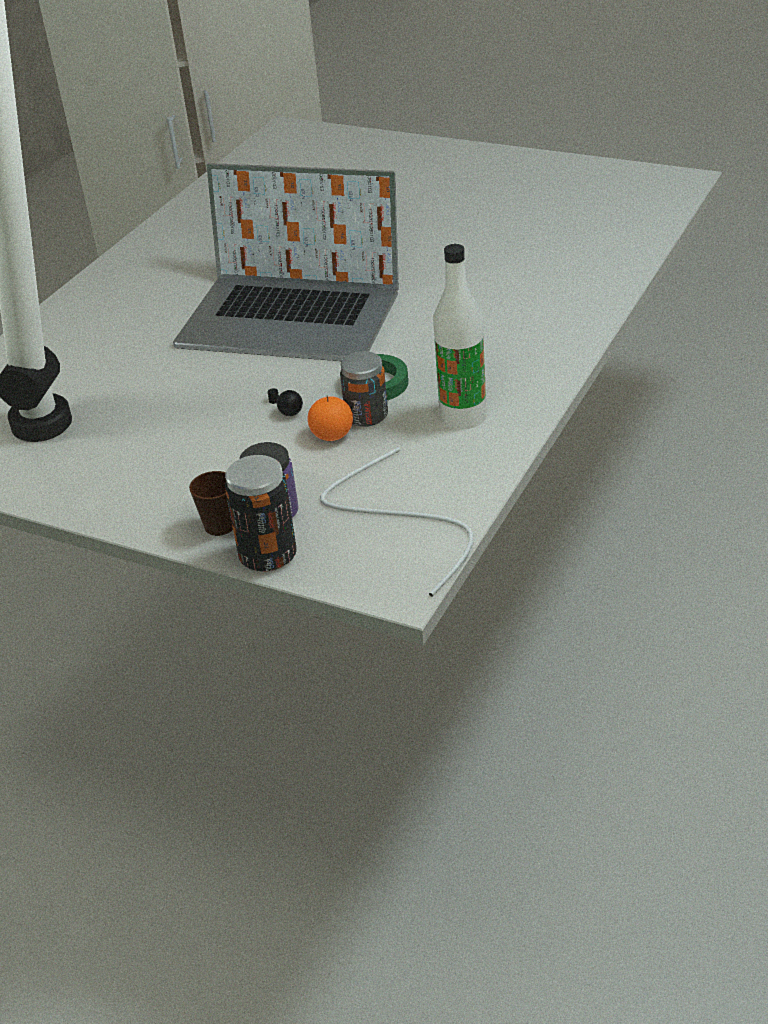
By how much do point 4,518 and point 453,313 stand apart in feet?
2.489

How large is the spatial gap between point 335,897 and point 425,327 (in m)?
1.005

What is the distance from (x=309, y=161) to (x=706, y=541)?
120.5cm

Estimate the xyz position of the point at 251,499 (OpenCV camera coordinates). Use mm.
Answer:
(-181, -17, 1889)

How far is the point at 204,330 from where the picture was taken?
249.1 centimetres

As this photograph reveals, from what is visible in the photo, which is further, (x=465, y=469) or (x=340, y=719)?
(x=340, y=719)

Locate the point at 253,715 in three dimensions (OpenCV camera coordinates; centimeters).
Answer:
(-25.7, 40.1, 273.1)

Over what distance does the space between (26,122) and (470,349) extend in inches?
123.48

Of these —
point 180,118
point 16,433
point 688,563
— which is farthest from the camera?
point 180,118

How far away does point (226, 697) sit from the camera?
277.6 cm

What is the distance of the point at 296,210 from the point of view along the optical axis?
8.302 ft

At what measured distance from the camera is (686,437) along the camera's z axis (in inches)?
131.18

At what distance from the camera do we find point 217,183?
8.358 feet

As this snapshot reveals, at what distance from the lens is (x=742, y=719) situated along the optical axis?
103.21 inches

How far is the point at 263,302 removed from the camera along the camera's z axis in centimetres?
255.3

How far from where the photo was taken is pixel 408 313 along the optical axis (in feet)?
8.214
